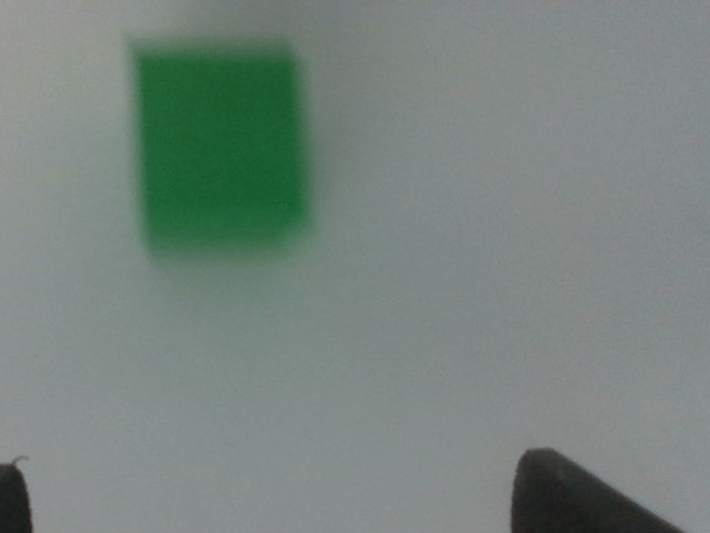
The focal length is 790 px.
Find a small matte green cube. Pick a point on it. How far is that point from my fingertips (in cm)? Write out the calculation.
Where the fingertips would meet: at (278, 507), depth: about 11.9 cm
Small matte green cube: at (216, 94), depth: about 23.0 cm
Forward = object depth - fingertip depth = 23.0 - 11.9 = 11.1 cm
Right of the fingertips: about -1.5 cm
Down from the fingertips: about -9.4 cm
Straight-line distance = sqrt(forward^2 + right^2 + down^2) = sqrt(11.1^2 + (-1.5)^2 + (-9.4)^2) = 14.6 cm
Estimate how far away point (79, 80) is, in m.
0.275
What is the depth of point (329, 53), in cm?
28.5
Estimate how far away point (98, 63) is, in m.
0.276
